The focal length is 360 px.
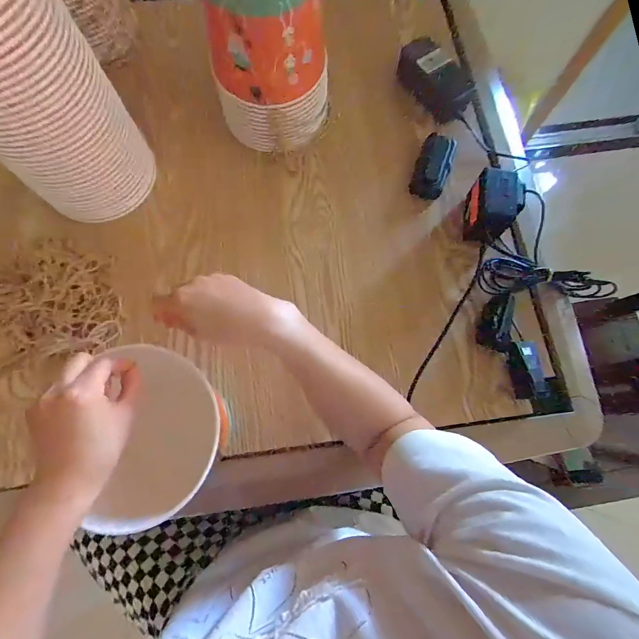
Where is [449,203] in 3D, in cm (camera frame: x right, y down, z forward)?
(19.9, -17.8, 55.2)

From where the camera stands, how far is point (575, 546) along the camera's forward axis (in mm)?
205

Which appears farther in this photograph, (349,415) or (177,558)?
(177,558)

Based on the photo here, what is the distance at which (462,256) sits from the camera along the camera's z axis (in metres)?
0.507

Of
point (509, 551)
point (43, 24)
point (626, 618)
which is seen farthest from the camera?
point (43, 24)

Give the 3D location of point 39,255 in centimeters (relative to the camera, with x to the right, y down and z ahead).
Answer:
(-38.1, -8.8, 49.1)

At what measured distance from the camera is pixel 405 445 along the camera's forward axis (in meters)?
0.336

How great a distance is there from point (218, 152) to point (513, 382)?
0.552 m

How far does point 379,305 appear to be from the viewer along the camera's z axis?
19.92 inches

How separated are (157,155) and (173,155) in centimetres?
2.6

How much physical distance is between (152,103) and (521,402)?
2.347ft

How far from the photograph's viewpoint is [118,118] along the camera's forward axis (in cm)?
47.0

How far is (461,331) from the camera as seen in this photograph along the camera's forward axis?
0.487 m

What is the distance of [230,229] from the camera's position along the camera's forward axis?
1.745 feet

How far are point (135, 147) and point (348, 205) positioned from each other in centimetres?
31.2

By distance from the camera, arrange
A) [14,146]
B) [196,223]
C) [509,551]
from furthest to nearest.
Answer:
[196,223]
[14,146]
[509,551]

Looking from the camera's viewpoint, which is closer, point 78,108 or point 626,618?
point 626,618

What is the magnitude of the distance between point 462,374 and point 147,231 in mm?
488

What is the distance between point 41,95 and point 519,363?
0.644m

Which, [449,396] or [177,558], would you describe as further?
[177,558]

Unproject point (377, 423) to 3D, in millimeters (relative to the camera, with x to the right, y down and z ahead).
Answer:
(62, 111, 384)

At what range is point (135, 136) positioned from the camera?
501mm

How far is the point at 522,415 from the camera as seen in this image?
1.540ft
